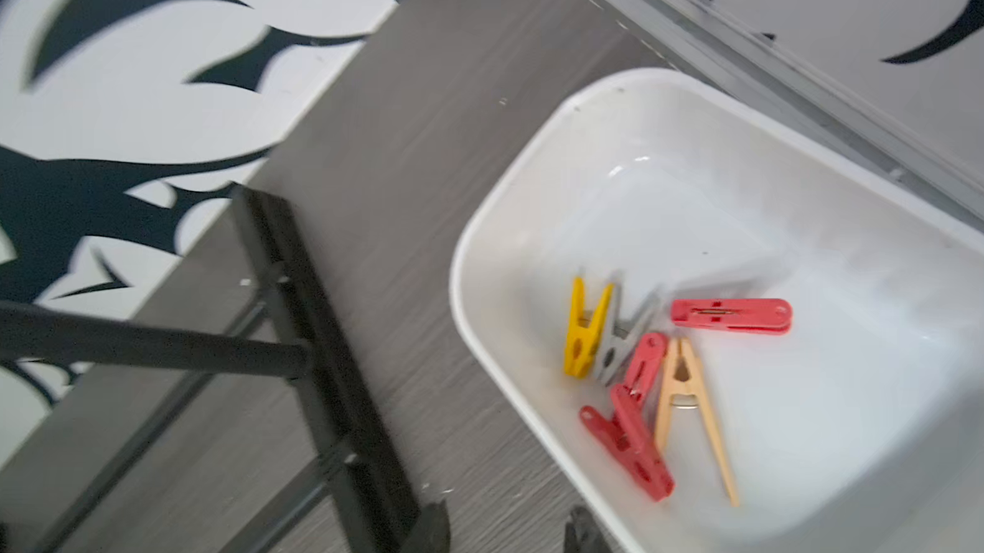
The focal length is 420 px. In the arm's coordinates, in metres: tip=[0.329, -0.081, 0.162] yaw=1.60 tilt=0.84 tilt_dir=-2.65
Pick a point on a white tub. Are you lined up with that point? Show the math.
White tub: at (913, 362)
Going straight down, the gripper lands at: (638, 461)
Gap right in the picture ≈ 0.120 m
Gap up in the picture ≈ 0.044 m
Picture right, in the arm's axes = (cos(yaw), sin(yaw)) = (cos(1.60), sin(1.60)) = (-0.029, 1.000)
Picture up, in the arm's axes = (-sin(yaw), cos(yaw)) = (-1.000, -0.029)
Move = gap right × picture right + gap up × picture up = 0.120 × (-0.029, 1.000) + 0.044 × (-1.000, -0.029) = (-0.047, 0.119) m
Target = tip + move = (0.329, -0.081) + (-0.047, 0.119) = (0.282, 0.038) m
Distance to move = √((-0.047)² + 0.119²) = 0.128 m
Lined up (within 0.02 m)? 0.128 ≥ 0.02, so no
